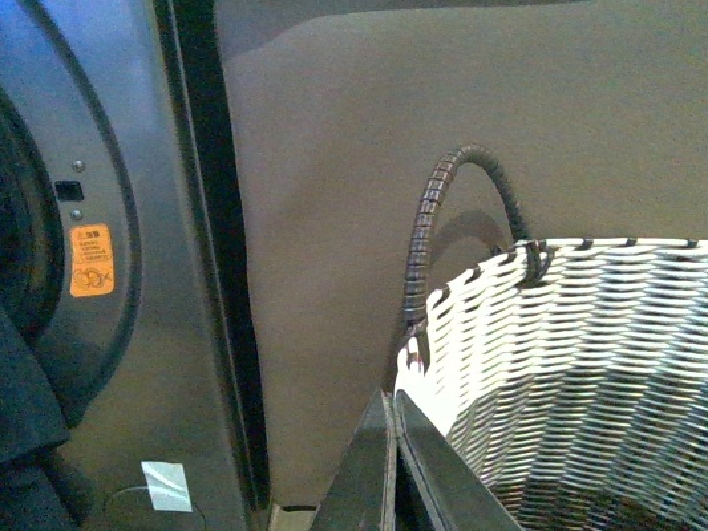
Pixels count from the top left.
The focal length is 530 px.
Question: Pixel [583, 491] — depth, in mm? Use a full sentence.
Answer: From where the picture was taken, pixel [583, 491] is about 509 mm away.

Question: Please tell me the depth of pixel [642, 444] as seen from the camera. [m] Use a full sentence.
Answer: In this image, the depth of pixel [642, 444] is roughly 0.471 m.

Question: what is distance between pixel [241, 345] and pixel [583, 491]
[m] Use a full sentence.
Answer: The distance separating pixel [241, 345] and pixel [583, 491] is roughly 0.357 m.

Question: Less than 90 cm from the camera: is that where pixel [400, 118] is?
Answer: Yes

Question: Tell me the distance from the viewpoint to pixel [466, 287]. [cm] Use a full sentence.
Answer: Along the camera's viewing axis, pixel [466, 287] is 33.3 cm out.

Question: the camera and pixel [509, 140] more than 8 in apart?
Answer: Yes

